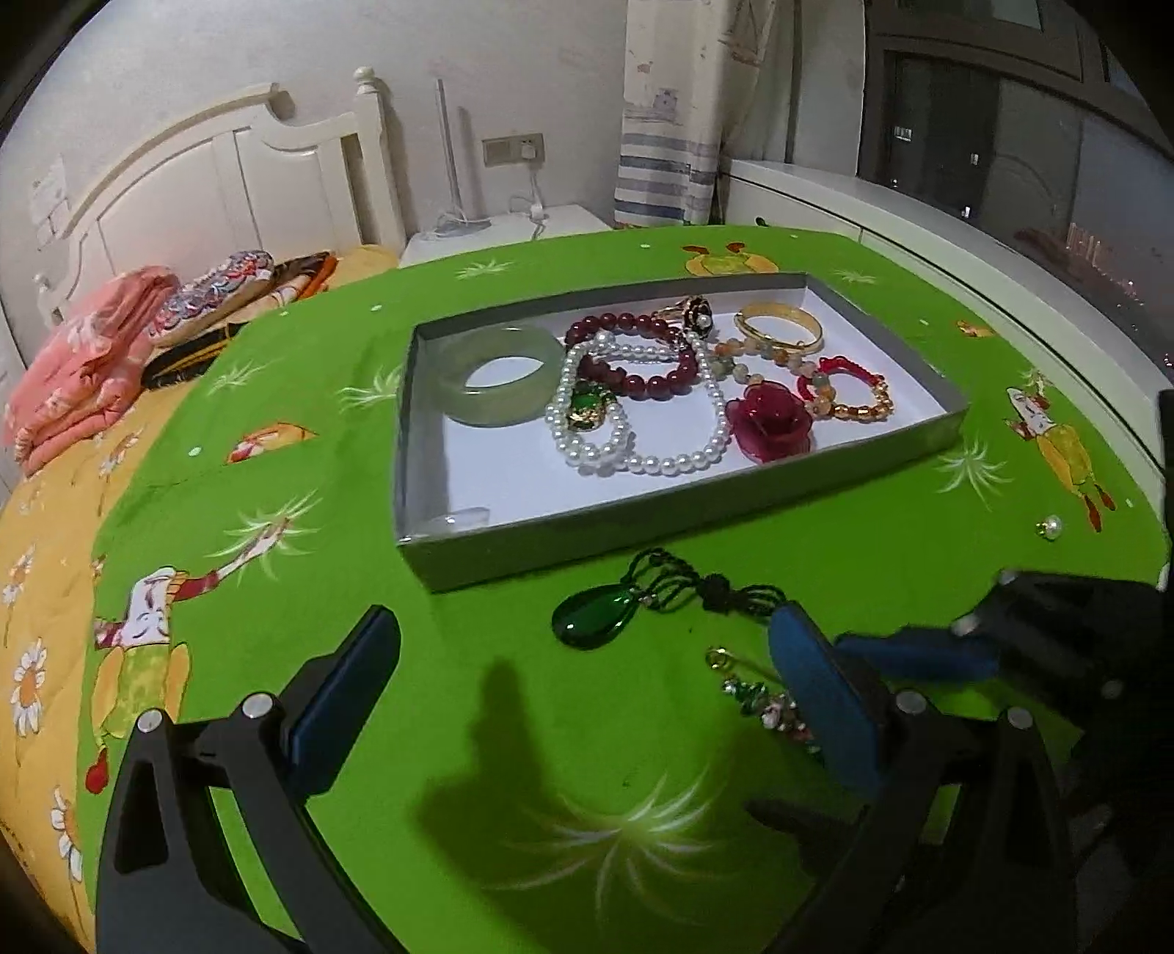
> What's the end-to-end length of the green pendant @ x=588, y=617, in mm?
32 millimeters
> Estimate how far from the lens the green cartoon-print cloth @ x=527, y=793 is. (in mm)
115 millimeters
